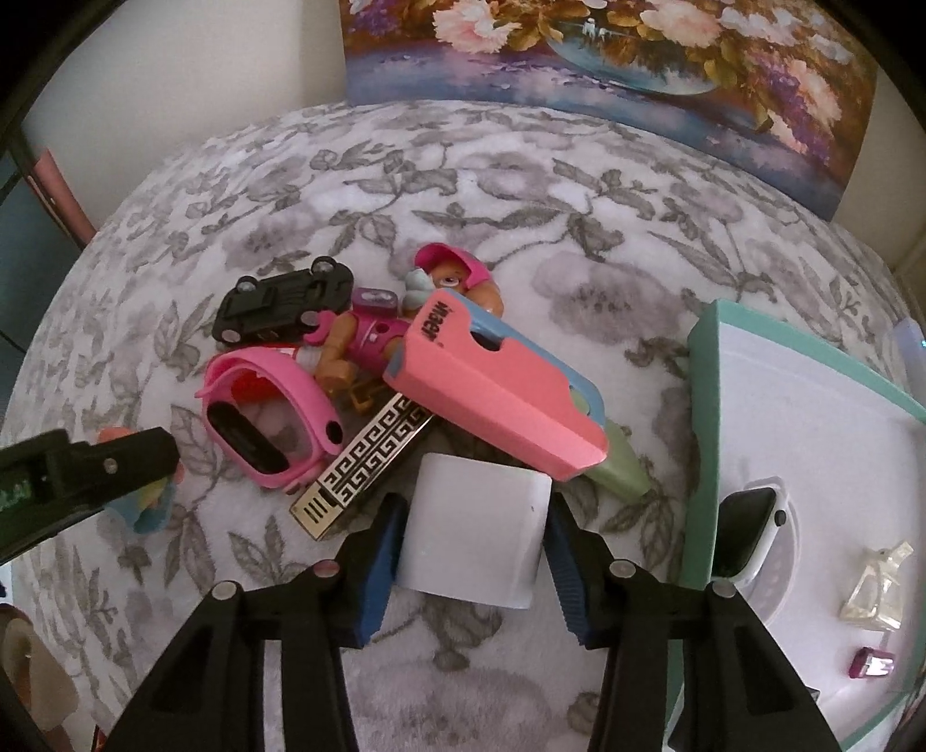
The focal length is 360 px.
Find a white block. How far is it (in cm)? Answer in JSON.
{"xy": [477, 518], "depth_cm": 9.9}
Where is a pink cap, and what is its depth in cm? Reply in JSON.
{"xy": [429, 254], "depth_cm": 13.2}
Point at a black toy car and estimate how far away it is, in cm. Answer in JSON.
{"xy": [275, 309], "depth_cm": 13.8}
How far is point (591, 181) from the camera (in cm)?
19.9
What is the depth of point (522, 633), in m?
0.11
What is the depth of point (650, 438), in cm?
13.2
